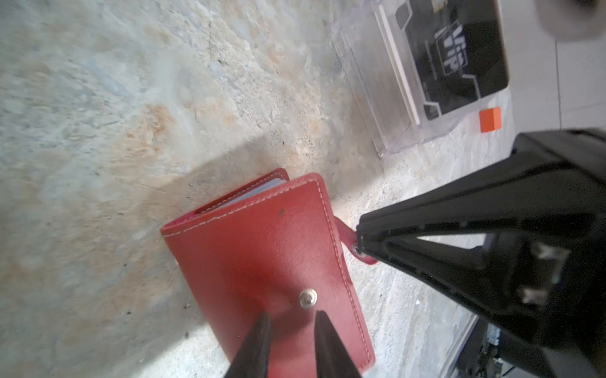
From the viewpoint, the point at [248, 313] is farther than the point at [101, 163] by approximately 20 mm.
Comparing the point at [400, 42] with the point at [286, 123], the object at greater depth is the point at [400, 42].
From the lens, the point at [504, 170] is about 91 mm away.
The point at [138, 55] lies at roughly 99 mm from the camera.
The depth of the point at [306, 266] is 116 mm.
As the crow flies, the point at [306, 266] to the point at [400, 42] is 178 mm.
